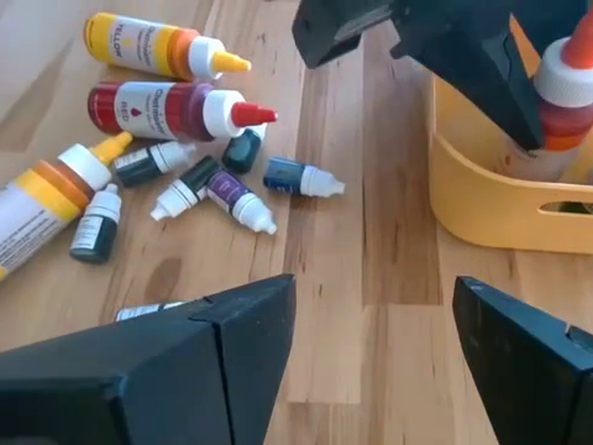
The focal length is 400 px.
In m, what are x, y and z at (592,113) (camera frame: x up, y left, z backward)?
(0.046, -0.125, -0.156)

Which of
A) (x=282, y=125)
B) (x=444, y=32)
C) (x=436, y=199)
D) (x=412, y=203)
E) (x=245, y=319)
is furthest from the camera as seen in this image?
(x=282, y=125)

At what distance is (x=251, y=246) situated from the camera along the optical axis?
237 mm

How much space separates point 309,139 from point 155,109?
9.6 cm

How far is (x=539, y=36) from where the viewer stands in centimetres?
18.4

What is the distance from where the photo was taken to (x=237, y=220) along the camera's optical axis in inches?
9.68

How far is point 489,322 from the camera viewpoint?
0.08 meters

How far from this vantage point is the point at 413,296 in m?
0.21

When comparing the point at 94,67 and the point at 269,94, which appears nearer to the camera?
the point at 269,94

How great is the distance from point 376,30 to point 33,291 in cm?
30.1

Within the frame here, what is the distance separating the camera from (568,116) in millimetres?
157

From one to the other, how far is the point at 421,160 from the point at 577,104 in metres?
0.11

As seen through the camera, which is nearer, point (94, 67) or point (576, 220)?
point (576, 220)

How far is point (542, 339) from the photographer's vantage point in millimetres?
64

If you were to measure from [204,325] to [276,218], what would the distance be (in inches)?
7.17

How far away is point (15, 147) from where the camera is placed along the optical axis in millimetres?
293

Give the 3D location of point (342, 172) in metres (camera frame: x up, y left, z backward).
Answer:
(0.032, -0.030, -0.257)
